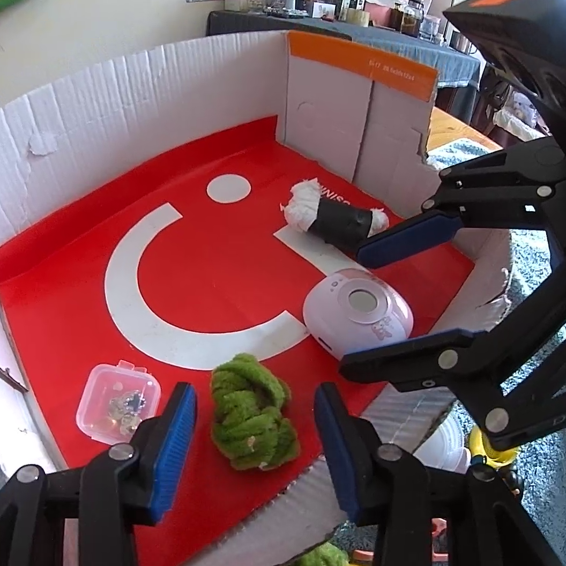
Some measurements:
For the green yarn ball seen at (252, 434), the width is 2.6 cm.
